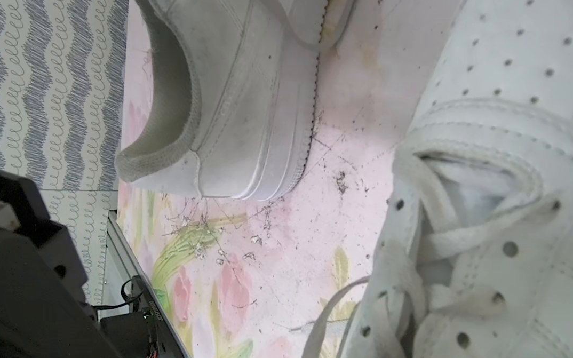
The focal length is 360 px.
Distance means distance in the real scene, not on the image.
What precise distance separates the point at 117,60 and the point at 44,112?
143 millimetres

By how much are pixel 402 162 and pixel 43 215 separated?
0.13 metres

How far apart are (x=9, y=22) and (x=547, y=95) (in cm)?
70.0

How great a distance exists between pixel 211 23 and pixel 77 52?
1.785ft

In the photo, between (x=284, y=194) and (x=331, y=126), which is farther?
(x=284, y=194)

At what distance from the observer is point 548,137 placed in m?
0.09

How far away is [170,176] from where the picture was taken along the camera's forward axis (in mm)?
215

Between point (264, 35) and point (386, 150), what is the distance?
0.09 meters

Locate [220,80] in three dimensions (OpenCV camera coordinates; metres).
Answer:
(-0.035, -0.048, 0.204)

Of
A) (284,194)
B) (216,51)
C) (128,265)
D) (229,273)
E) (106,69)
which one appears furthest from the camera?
(106,69)

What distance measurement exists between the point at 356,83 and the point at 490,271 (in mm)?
156

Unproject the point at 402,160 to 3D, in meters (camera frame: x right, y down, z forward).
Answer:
(0.036, -0.005, 0.111)

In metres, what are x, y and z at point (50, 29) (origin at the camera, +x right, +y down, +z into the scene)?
(-0.361, -0.210, 0.606)

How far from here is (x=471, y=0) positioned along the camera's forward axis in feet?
0.39

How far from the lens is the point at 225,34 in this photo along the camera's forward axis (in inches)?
7.88

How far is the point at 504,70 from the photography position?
101 mm

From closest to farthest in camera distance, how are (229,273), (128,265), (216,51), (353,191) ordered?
1. (216,51)
2. (353,191)
3. (229,273)
4. (128,265)

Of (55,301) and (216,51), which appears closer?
(55,301)

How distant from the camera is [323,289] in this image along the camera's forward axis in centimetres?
24.2

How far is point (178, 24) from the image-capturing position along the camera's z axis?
0.19 m

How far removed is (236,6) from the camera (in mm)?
200

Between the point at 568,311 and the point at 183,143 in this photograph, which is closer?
the point at 568,311

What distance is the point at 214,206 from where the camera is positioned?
37.5cm
